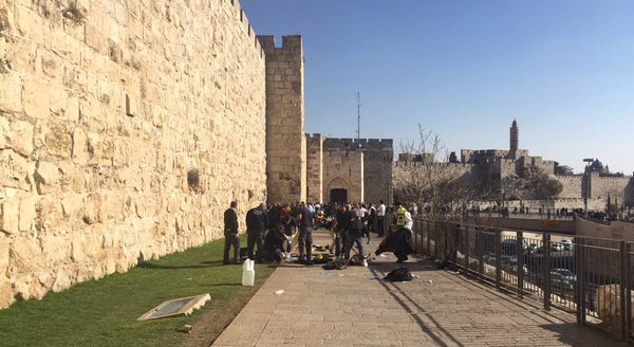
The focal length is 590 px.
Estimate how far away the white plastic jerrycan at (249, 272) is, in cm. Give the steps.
Edges: (249, 258), (247, 286)
Physical span ≈ 37.6 cm
Apparent span = √((249 − 247)² + (286 − 258)²) = 28 px
Distance from the camera = focal length × physical span ÷ apparent span = 590 × 37.6 ÷ 28 = 792.3 cm
